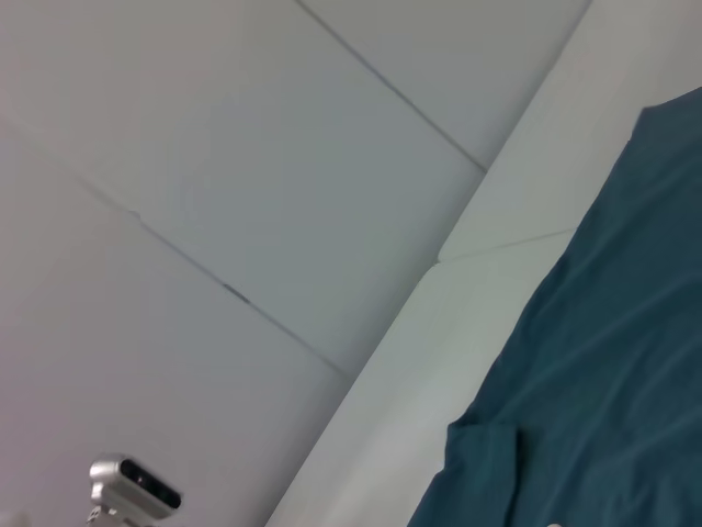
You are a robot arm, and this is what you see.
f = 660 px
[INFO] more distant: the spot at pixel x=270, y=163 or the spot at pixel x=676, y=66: The spot at pixel x=270, y=163
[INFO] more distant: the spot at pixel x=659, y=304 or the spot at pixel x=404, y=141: The spot at pixel x=404, y=141
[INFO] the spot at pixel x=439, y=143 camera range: 105.7 cm
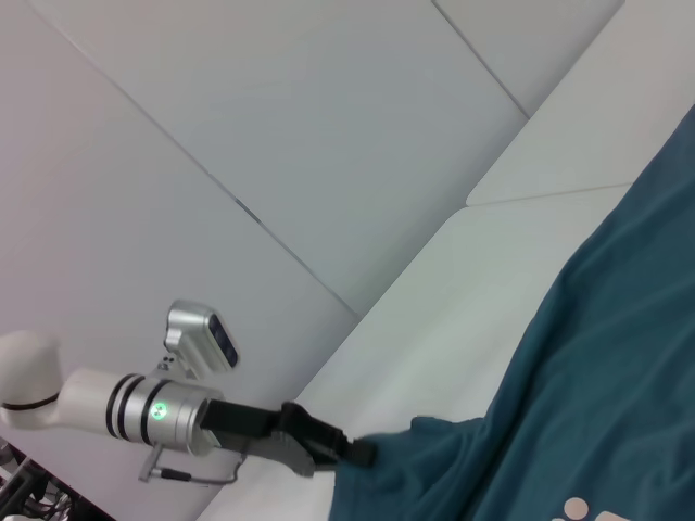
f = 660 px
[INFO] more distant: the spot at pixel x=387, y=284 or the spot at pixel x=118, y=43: The spot at pixel x=387, y=284
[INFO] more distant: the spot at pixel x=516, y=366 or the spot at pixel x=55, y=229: The spot at pixel x=55, y=229
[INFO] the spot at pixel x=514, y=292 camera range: 63.9 cm
